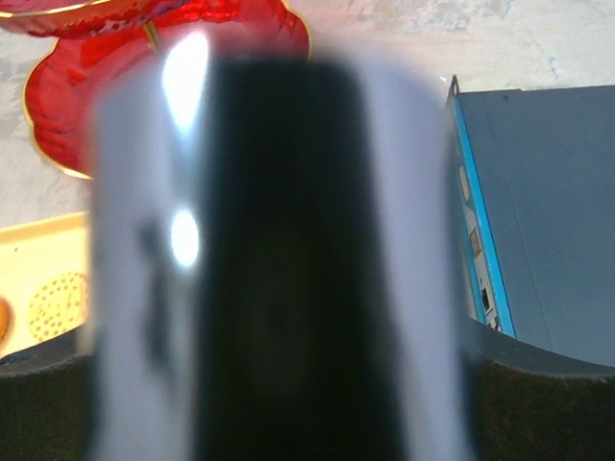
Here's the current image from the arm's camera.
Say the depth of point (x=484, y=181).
250 mm
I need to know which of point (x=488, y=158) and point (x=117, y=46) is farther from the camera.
Point (x=117, y=46)
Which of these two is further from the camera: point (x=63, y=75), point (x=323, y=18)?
Point (x=323, y=18)
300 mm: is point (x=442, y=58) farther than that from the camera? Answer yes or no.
Yes
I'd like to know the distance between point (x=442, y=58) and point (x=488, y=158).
149 mm
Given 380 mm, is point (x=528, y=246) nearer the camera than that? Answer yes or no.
Yes
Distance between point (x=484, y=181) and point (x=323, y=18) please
247 mm
